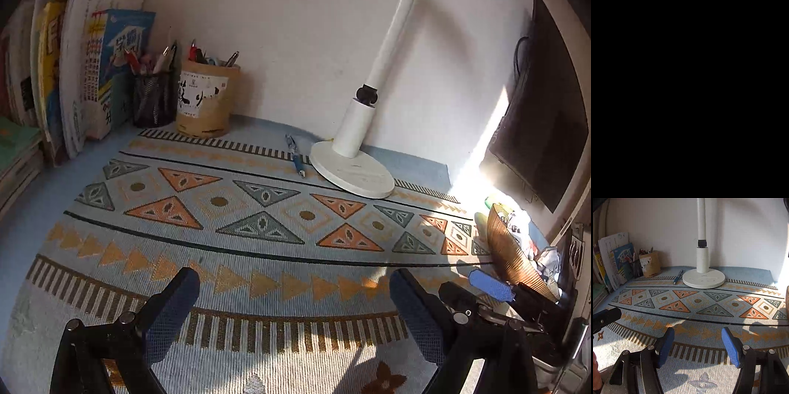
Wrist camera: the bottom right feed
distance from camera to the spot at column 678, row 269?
44.2 cm
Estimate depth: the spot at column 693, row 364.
11.7 cm
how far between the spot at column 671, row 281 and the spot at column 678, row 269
11.9 cm
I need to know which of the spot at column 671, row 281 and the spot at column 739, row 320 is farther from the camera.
the spot at column 671, row 281
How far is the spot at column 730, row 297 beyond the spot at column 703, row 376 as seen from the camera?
14.7 cm
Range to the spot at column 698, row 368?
11.1 cm
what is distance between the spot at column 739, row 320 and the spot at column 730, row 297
8.2 cm
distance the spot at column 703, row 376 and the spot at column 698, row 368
1.6 cm
